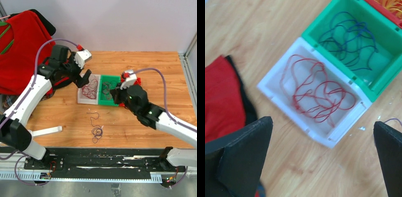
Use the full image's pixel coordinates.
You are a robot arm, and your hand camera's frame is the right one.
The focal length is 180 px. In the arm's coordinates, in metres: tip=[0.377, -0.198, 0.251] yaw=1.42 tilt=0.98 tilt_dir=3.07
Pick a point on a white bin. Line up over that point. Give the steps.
White bin: at (269, 88)
Going straight down, the gripper lands at: (336, 120)
Offset right in the picture ≈ -0.120 m
Offset up in the picture ≈ 0.057 m
Picture right, in the arm's axes = (cos(yaw), sin(yaw)) = (cos(1.42), sin(1.42)) = (0.150, 0.989)
Picture up, in the arm's axes = (-sin(yaw), cos(yaw)) = (-0.989, 0.150)
Move = offset right * picture right + offset up * picture up = -0.120 * (0.150, 0.989) + 0.057 * (-0.989, 0.150) = (-0.074, -0.110) m
Goal = tip + move = (0.377, -0.198) + (-0.074, -0.110) = (0.303, -0.308) m
Length of the move = sqrt((-0.074)^2 + (-0.110)^2) = 0.133 m
Lined up to begin with (within 0.02 m)? 0.133 >= 0.02, so no
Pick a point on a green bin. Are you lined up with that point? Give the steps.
Green bin: at (388, 72)
Going straight down, the gripper lands at: (336, 120)
Offset right in the picture ≈ 0.099 m
Offset up in the picture ≈ 0.093 m
Picture right, in the arm's axes = (cos(yaw), sin(yaw)) = (cos(1.42), sin(1.42)) = (0.150, 0.989)
Picture up, in the arm's axes = (-sin(yaw), cos(yaw)) = (-0.989, 0.150)
Move = offset right * picture right + offset up * picture up = 0.099 * (0.150, 0.989) + 0.093 * (-0.989, 0.150) = (-0.077, 0.112) m
Goal = tip + move = (0.377, -0.198) + (-0.077, 0.112) = (0.300, -0.086) m
Length of the move = sqrt((-0.077)^2 + 0.112^2) = 0.136 m
Lined up (within 0.02 m)? 0.136 >= 0.02, so no
